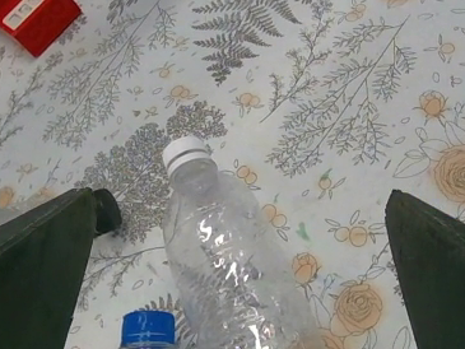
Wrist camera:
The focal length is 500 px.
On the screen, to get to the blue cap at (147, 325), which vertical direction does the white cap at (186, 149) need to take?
down

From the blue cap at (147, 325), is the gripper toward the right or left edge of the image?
right

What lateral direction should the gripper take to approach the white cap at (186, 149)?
left

